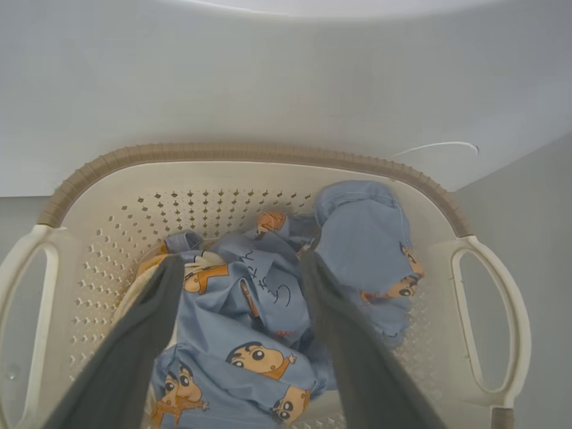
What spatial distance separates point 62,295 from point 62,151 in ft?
0.328

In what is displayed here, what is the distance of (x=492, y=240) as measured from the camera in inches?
16.89

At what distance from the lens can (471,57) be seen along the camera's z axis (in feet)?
0.530

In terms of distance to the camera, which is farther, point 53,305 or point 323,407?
point 323,407

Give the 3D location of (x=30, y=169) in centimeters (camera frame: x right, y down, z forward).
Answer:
(-19.9, -3.5, 20.5)

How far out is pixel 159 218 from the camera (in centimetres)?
23.9

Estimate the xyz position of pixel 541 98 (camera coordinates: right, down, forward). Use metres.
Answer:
(0.173, -0.079, 0.211)

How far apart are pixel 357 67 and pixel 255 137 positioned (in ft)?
0.263

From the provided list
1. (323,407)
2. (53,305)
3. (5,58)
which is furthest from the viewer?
(323,407)

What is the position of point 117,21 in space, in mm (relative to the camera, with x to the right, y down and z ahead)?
(-66, -76, 105)

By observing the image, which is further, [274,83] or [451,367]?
[451,367]

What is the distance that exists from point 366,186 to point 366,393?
17.2cm

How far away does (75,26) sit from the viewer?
0.336ft

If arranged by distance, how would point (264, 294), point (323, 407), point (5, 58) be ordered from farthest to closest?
point (323, 407), point (264, 294), point (5, 58)

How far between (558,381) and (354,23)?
18.65 inches

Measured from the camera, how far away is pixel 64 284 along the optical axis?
16.3cm

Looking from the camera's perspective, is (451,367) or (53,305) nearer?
(53,305)

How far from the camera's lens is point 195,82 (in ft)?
0.477

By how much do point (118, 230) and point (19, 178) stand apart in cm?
10.6

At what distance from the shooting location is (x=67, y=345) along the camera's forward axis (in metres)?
0.165

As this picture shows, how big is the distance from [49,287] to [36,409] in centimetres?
6.2

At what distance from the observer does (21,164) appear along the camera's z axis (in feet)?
0.641

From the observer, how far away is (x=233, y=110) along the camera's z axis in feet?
0.564
